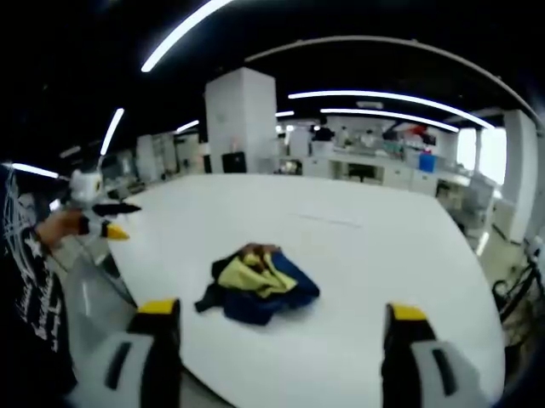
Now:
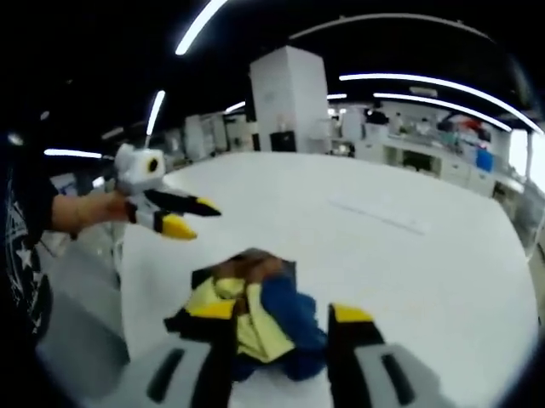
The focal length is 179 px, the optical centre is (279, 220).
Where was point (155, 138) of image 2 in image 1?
[108, 159]
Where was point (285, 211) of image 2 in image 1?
[257, 222]
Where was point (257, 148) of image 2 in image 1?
[208, 169]
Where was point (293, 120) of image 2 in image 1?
[244, 140]
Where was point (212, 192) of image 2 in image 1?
[187, 211]
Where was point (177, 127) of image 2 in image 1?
[129, 148]
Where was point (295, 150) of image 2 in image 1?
[245, 170]
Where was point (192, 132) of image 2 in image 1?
[144, 152]
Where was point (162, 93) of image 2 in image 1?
[121, 110]
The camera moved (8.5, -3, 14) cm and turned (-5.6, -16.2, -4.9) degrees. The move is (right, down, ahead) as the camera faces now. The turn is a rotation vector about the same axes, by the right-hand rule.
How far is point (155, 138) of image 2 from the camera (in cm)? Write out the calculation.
In image 1: (108, 159)
Lens distortion: too large to triangulate
Estimated depth ≈ 419.3 cm
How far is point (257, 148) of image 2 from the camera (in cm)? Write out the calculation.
In image 1: (208, 169)
Lens distortion: too large to triangulate
Estimated depth ≈ 344.3 cm
